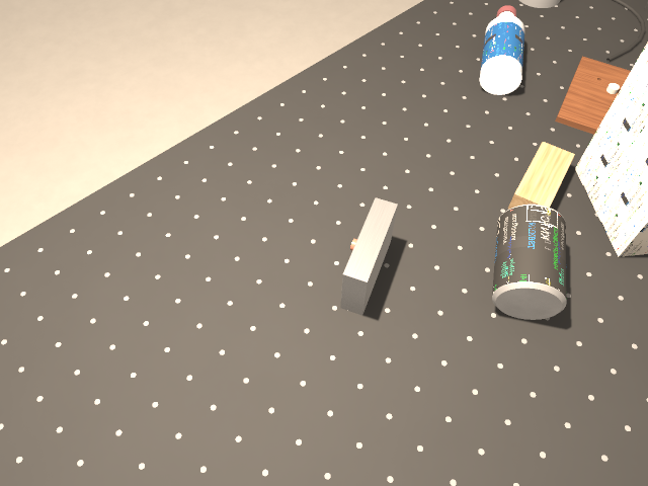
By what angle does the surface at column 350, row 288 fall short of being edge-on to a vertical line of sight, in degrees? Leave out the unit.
0
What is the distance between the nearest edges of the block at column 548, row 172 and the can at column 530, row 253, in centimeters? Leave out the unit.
3
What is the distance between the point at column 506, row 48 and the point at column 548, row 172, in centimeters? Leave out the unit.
21
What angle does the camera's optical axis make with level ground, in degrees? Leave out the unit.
56
